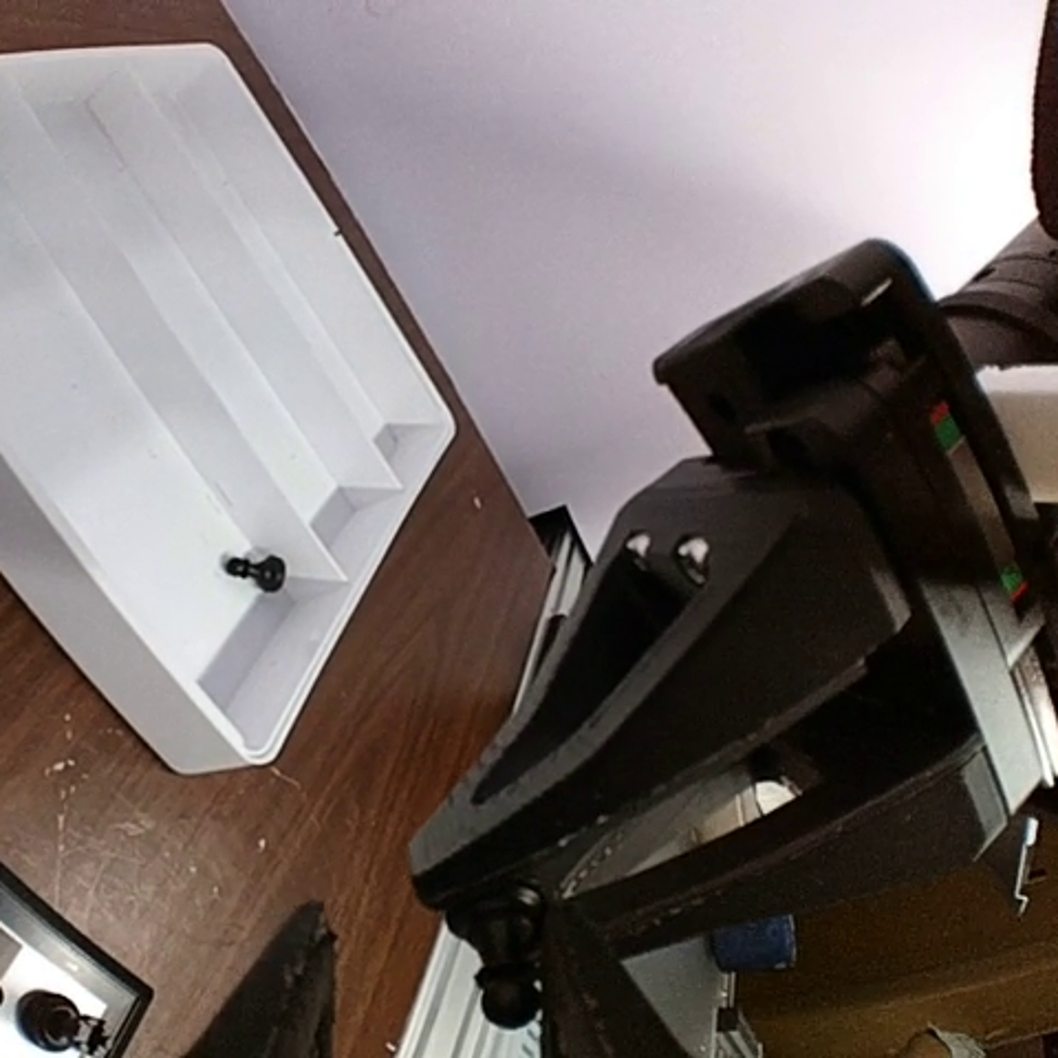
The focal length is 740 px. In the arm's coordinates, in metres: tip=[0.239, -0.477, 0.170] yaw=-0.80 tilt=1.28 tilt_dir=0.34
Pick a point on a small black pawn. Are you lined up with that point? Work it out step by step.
Small black pawn: pixel (267, 574)
Spot straight below the gripper: (4, 926)
Gap right in the image ≈ 0.077 m
Gap up in the image ≈ 0.160 m
Image right, in the arm's axes = (cos(yaw), sin(yaw)) = (cos(-0.80), sin(-0.80)) = (0.697, -0.717)
Image up, in the arm's axes = (-sin(yaw), cos(yaw)) = (0.717, 0.697)
Move = gap right * image right + gap up * image up = 0.077 * (0.697, -0.717) + 0.160 * (0.717, 0.697) = (0.168, 0.056) m
Target = tip + move = (0.239, -0.477) + (0.168, 0.056) = (0.407, -0.421) m
Distance to move = sqrt(0.168^2 + 0.056^2) = 0.177 m
Lined up (within 0.02 m)? 0.177 >= 0.02, so no
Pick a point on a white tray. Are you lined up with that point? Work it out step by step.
White tray: pixel (76, 263)
Spot straight below the gripper: (4, 926)
Gap right in the image ≈ -0.057 m, ignoring height (the point only appears right of the landing spot because of the viewpoint)
Gap up in the image ≈ 0.228 m
Image right, in the arm's axes = (cos(yaw), sin(yaw)) = (cos(-0.80), sin(-0.80)) = (0.697, -0.717)
Image up, in the arm's axes = (-sin(yaw), cos(yaw)) = (0.717, 0.697)
Move = gap right * image right + gap up * image up = -0.057 * (0.697, -0.717) + 0.228 * (0.717, 0.697) = (0.124, 0.200) m
Target = tip + move = (0.239, -0.477) + (0.124, 0.200) = (0.363, -0.277) m
Distance to move = sqrt(0.124^2 + 0.200^2) = 0.235 m
Lined up (within 0.02 m)? 0.235 >= 0.02, so no
